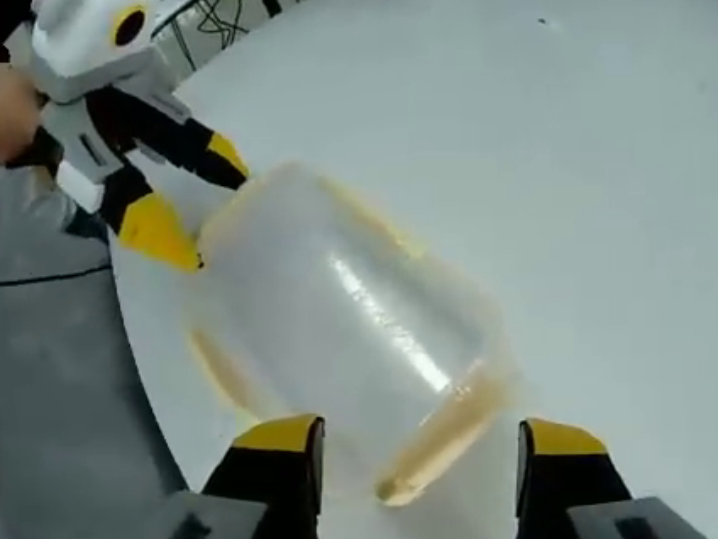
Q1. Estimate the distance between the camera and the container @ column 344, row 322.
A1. 0.229 meters

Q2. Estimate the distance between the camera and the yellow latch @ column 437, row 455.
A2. 0.174 meters

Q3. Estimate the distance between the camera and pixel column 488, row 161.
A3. 0.246 meters

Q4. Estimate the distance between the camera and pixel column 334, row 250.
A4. 0.257 meters

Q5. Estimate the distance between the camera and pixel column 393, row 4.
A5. 0.434 meters

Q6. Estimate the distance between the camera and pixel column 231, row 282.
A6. 0.278 meters

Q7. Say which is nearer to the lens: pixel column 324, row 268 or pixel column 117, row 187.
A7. Pixel column 117, row 187

